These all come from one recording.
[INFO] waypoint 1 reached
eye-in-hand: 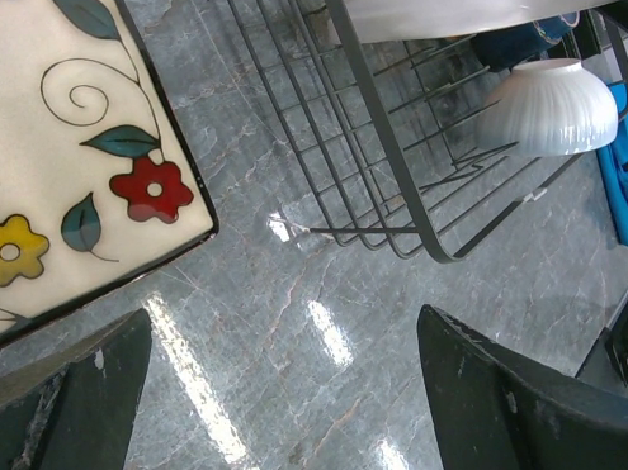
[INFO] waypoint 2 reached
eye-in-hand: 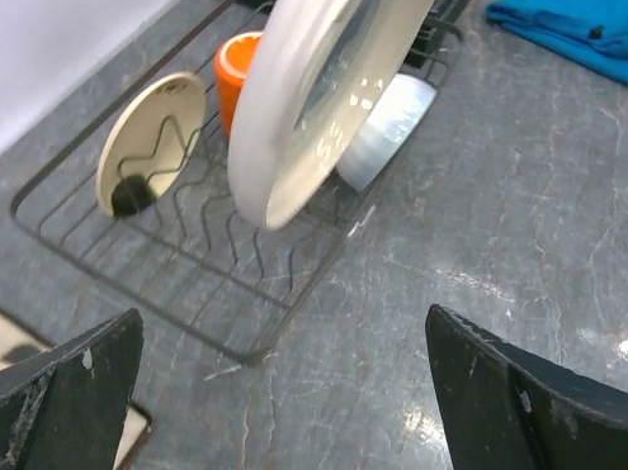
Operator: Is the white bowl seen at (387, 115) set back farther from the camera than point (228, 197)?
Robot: Nope
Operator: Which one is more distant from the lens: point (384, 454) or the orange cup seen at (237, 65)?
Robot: orange cup seen at (237, 65)
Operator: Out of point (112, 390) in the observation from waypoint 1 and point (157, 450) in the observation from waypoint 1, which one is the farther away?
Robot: point (157, 450) in the observation from waypoint 1
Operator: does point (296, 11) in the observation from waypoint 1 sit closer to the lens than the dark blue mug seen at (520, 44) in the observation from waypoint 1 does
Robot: Yep
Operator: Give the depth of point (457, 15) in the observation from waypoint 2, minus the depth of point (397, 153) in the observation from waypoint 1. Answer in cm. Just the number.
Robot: 43.5
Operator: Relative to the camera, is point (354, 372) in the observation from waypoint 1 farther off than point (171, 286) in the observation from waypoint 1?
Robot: Yep
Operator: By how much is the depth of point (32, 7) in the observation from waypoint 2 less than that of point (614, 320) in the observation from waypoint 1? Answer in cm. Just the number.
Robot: 12.5
